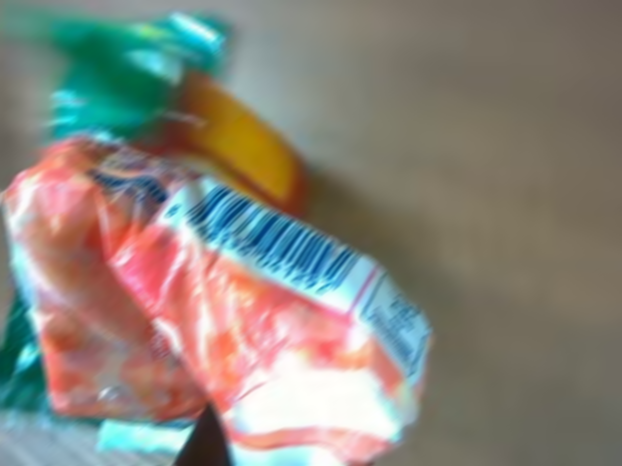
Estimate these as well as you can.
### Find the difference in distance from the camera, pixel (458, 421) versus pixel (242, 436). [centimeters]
Behind pixel (242, 436), at a greater camera distance, sits pixel (458, 421), by 18.3 centimetres.

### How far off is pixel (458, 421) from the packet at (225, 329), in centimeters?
Measured point to point, the packet at (225, 329) and pixel (458, 421) are 21.8 centimetres apart.

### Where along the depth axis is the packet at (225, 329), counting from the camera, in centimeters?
In this image, the depth of the packet at (225, 329) is roughly 6.5 centimetres.

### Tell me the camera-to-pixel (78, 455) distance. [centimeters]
Relative to the camera, pixel (78, 455) sits at a depth of 29.9 centimetres.

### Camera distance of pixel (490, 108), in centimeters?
The range from the camera to pixel (490, 108) is 27.5 centimetres.

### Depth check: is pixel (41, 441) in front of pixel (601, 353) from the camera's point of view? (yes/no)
No

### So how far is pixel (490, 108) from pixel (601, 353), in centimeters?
Pixel (601, 353) lies at a distance from pixel (490, 108) of about 14.2 centimetres.

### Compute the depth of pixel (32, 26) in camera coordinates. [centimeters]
The camera sees pixel (32, 26) at a depth of 39.5 centimetres.

